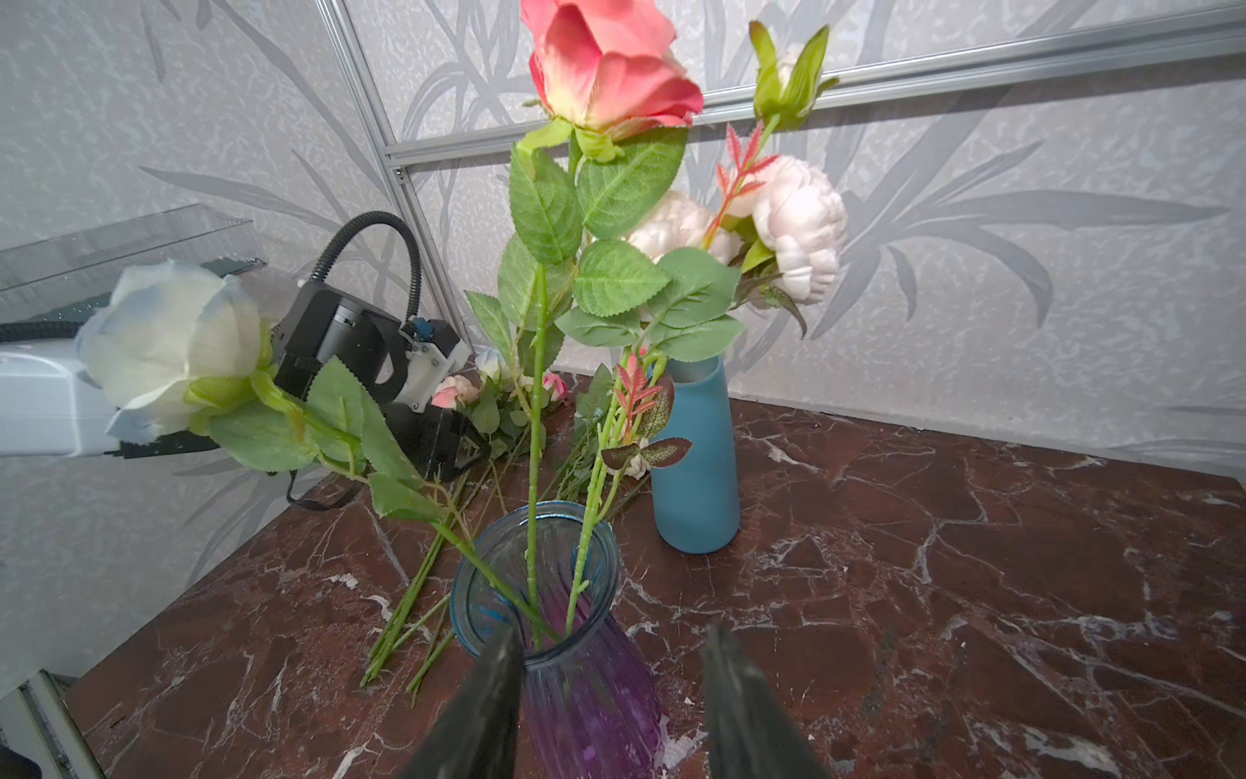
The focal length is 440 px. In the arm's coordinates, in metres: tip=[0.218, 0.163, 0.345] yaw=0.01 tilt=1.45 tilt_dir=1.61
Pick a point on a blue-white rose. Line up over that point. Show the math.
Blue-white rose: at (175, 331)
Spot straight below the gripper: below the image
Gap right in the image ≈ -0.181 m
Gap up in the image ≈ 0.124 m
Image right, in the arm's axes = (cos(yaw), sin(yaw)) = (cos(0.01), sin(0.01)) = (1.000, 0.010)
Image up, in the arm's axes = (-sin(yaw), cos(yaw)) = (-0.010, 1.000)
Move = gap right · image right + gap up · image up = -0.181 · (1.000, 0.010) + 0.124 · (-0.010, 1.000) = (-0.182, 0.122) m
Target = tip + move = (0.218, 0.163) + (-0.182, 0.122) = (0.036, 0.285) m
Length of the move = √((-0.182)² + 0.122²) = 0.219 m
Already lined up (within 0.02 m)? 0.219 ≥ 0.02, so no
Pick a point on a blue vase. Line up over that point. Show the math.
Blue vase: at (694, 488)
Spot straight below the gripper: below the image
Gap right in the image ≈ 0.048 m
Gap up in the image ≈ 0.267 m
Image right, in the arm's axes = (cos(yaw), sin(yaw)) = (cos(0.01), sin(0.01)) = (1.000, 0.010)
Image up, in the arm's axes = (-sin(yaw), cos(yaw)) = (-0.010, 1.000)
Move = gap right · image right + gap up · image up = 0.048 · (1.000, 0.010) + 0.267 · (-0.010, 1.000) = (0.045, 0.267) m
Target = tip + move = (0.218, 0.163) + (0.045, 0.267) = (0.263, 0.430) m
Length of the move = √(0.045² + 0.267²) = 0.271 m
Already lined up (within 0.02 m)? 0.271 ≥ 0.02, so no
